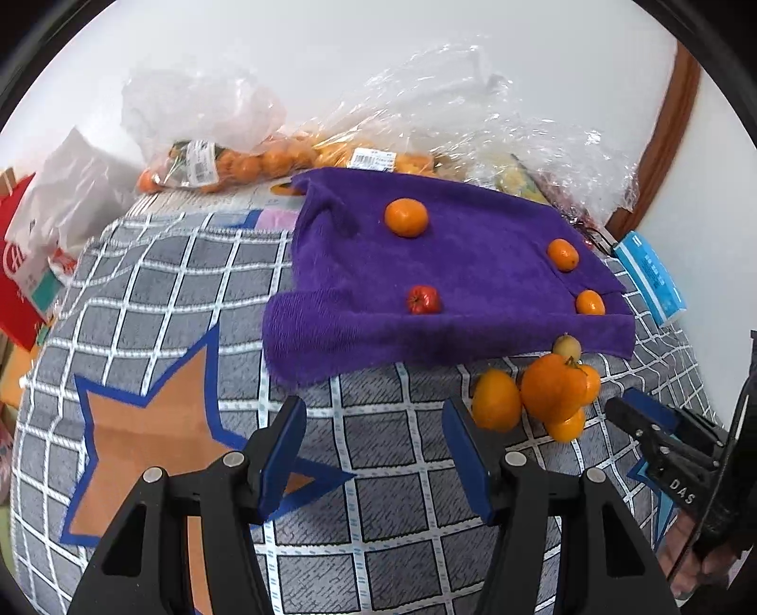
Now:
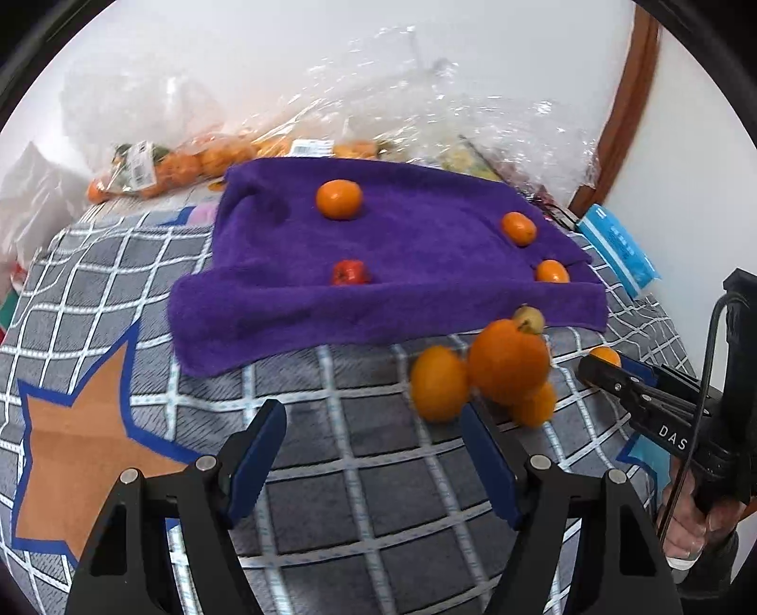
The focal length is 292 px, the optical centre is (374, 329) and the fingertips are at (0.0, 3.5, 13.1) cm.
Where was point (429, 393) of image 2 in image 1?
[488, 409]
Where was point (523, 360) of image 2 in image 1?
[567, 389]
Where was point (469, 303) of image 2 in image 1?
[522, 333]
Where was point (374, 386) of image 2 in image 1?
[443, 401]
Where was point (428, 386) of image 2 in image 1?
[488, 403]
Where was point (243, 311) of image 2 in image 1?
[339, 332]
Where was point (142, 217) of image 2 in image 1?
[207, 217]
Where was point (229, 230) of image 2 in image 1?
[309, 245]
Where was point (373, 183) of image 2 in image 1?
[434, 202]
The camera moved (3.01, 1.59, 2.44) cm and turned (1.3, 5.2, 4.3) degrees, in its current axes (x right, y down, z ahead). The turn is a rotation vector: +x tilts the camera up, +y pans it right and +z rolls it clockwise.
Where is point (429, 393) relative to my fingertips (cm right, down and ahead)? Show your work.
Match in image 1: (488, 409)
Lens distortion: too large to triangulate
Depth by eye ≈ 13.6 cm
Right of the camera ≈ 2.7 cm
Down from the camera ≈ 3.1 cm
Offset = (right, down, depth) - fingertips = (2.7, 3.1, 13.6) - (0.0, 3.5, 13.1) = (2.7, -0.4, 0.5) cm
Between the fingers? maybe
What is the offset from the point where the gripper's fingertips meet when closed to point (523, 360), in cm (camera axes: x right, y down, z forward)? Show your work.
Match in image 1: (567, 389)
Lens distortion: too large to triangulate
Depth by eye ≈ 11.8 cm
Right of the camera ≈ 6.7 cm
Down from the camera ≈ 1.4 cm
Offset = (right, down, depth) - fingertips = (6.7, 1.4, 11.8) - (0.0, 3.5, 13.1) = (6.7, -2.1, -1.3) cm
Between the fingers? no
